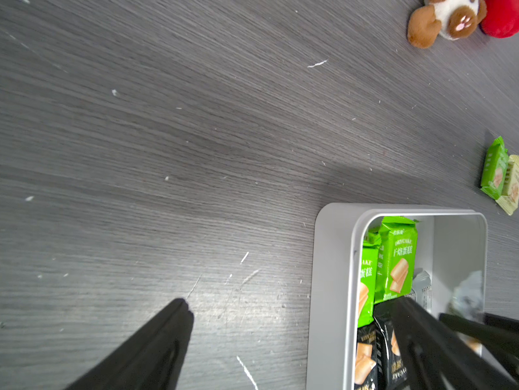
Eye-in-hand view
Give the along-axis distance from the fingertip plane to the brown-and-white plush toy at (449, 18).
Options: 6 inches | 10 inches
10 inches
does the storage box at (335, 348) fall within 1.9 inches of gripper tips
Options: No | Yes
No
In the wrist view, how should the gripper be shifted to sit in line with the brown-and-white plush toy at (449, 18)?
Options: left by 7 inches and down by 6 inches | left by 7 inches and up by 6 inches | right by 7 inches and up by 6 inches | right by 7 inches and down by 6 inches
right by 7 inches and up by 6 inches
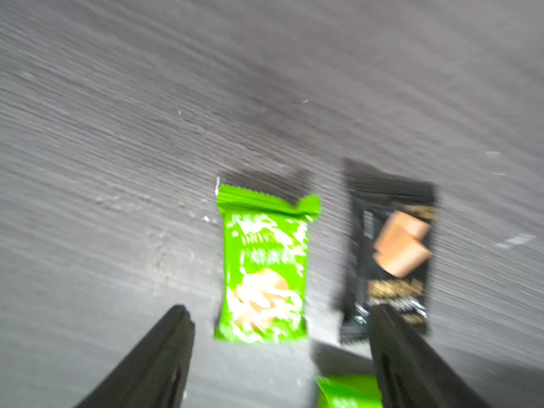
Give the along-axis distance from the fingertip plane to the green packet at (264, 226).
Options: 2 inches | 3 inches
2 inches
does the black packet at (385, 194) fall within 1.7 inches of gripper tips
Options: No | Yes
No
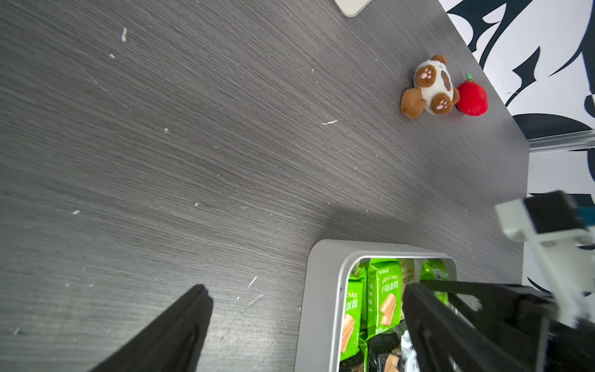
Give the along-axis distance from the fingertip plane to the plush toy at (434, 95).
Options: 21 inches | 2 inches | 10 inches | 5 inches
10 inches
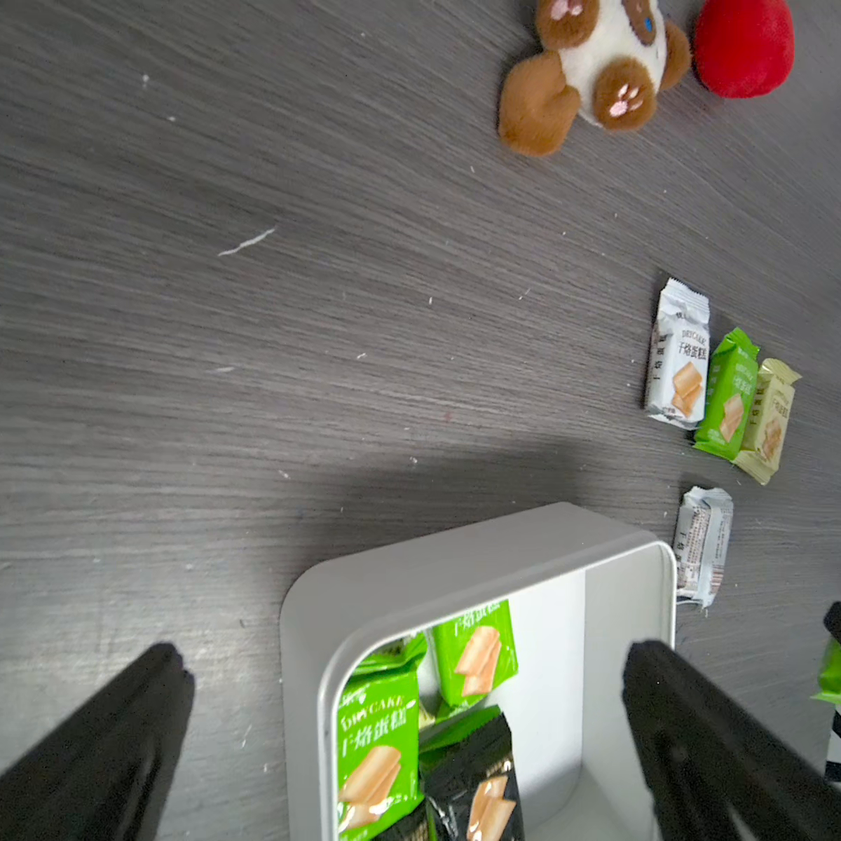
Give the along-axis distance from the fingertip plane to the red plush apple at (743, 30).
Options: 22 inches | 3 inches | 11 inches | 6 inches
11 inches
